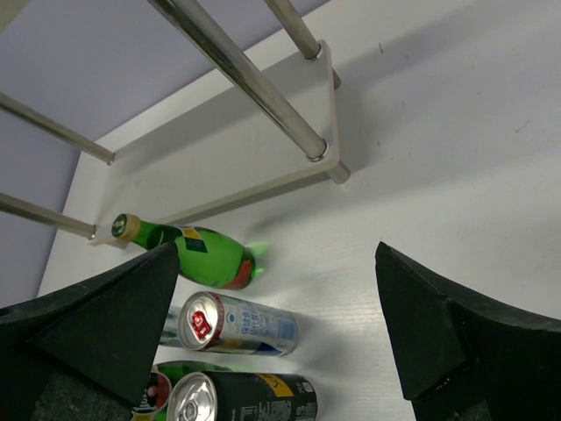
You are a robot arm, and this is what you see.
how wide the silver can at (x=216, y=322) is? Answer in millimeters. Digits only.
49
Compare the depth of the silver can at (x=216, y=322) and the black can at (x=205, y=395); which is closer to the camera?
black can
how far apart the black can at (x=205, y=395) and the silver can at (x=216, y=322)
Answer in millimeters. Digits only.
59
